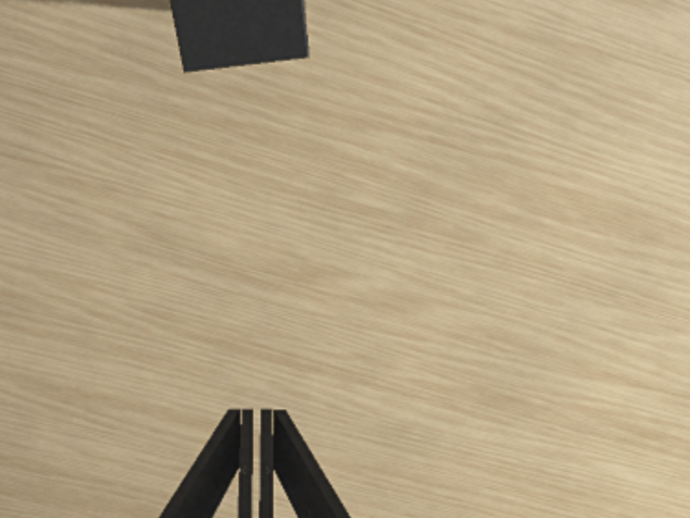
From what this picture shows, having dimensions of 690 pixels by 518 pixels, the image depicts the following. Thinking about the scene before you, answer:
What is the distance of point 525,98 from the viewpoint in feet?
1.06

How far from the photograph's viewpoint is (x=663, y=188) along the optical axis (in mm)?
349

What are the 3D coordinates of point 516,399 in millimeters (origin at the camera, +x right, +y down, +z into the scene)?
(74, 61, 406)

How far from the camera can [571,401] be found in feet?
1.34

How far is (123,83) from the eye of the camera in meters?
0.31

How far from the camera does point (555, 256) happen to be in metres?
0.36

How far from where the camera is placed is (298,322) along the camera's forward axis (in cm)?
37.4

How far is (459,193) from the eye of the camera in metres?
0.34

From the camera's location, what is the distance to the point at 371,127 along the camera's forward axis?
0.33 metres

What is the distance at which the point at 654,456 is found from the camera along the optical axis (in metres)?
0.43
